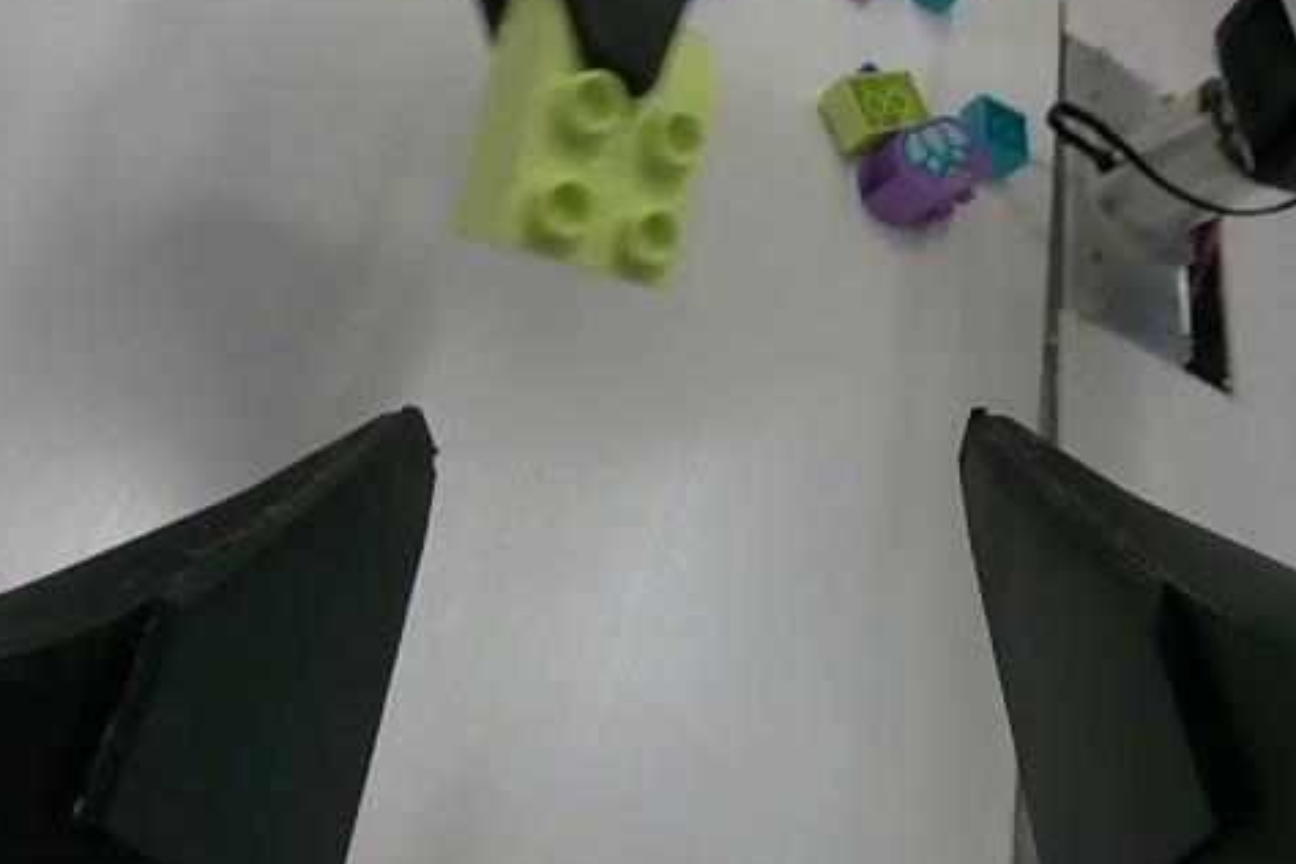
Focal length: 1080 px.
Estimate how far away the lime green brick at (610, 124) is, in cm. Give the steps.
Actual size ≈ 3.5 cm
Edge pixels: (488, 94), (703, 147)
Apparent size = √((703 − 488)² + (147 − 94)²) = 221 px
Distance = focal length × actual size / apparent size = 1080 × 3.5 / 221 = 17.1 cm
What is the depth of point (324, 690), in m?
0.113
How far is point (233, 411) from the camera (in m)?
0.333
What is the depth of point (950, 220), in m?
0.545
